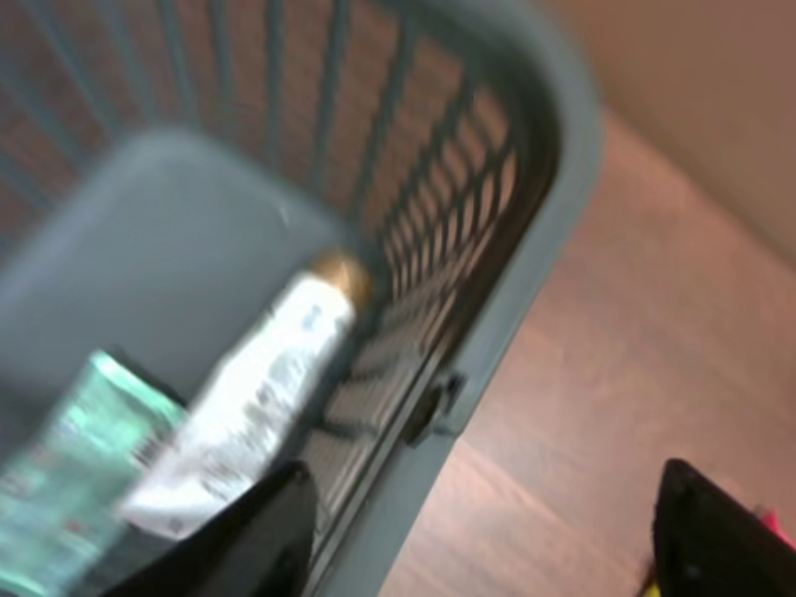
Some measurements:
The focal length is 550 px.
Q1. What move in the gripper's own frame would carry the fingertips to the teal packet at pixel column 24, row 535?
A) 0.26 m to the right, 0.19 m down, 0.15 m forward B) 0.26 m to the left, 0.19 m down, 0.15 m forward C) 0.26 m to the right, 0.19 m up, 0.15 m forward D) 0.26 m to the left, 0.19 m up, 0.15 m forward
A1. B

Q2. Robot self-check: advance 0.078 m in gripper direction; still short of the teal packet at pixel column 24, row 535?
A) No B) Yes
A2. B

